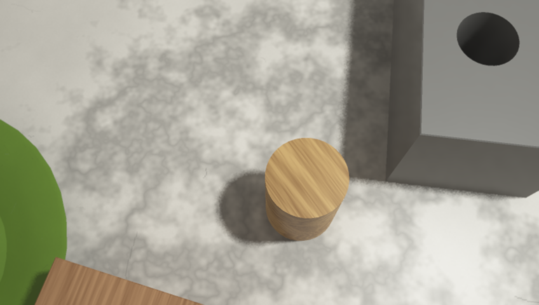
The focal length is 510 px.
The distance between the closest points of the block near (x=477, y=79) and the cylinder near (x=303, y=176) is 31 mm.
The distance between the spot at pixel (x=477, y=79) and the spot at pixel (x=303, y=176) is 89 mm.
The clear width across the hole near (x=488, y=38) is 29 mm.
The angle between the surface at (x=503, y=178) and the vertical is 0 degrees.
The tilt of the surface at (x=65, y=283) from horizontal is 0 degrees.
